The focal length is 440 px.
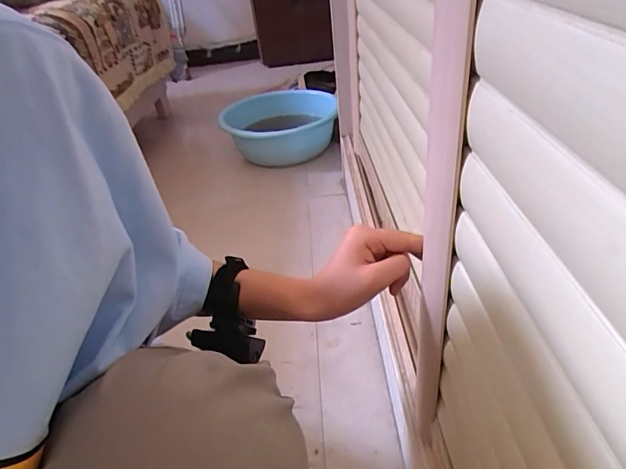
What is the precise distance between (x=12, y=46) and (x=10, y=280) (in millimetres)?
104

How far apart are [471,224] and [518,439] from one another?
0.409 ft

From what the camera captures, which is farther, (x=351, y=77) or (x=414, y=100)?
(x=351, y=77)

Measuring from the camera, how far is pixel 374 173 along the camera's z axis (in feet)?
2.948

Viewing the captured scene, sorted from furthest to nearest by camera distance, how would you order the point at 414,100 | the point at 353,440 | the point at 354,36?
the point at 354,36
the point at 353,440
the point at 414,100

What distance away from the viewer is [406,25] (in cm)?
49.4

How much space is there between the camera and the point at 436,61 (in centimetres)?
42.4

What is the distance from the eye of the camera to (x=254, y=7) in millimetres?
2097

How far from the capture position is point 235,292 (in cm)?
40.8

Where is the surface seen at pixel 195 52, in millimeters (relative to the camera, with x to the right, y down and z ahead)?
(-632, -984, 2377)

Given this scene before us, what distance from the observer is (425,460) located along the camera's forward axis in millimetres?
464

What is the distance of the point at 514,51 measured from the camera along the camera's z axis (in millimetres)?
192

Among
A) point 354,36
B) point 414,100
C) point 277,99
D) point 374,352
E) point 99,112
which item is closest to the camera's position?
point 99,112

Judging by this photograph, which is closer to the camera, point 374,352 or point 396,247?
point 396,247

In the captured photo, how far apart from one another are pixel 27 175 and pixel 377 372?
602 millimetres

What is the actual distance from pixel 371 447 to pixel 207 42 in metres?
2.249

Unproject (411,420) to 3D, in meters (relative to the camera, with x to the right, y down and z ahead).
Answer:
(0.112, 0.211, 0.499)

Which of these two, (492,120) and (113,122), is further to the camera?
(113,122)

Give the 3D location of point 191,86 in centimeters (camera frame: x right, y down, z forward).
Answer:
(-60.1, -73.3, 217.3)

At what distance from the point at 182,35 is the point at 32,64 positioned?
221.9 centimetres

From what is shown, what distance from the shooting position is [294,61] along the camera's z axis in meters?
2.173

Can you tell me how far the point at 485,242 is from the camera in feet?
0.827

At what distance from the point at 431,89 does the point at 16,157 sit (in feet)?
1.219
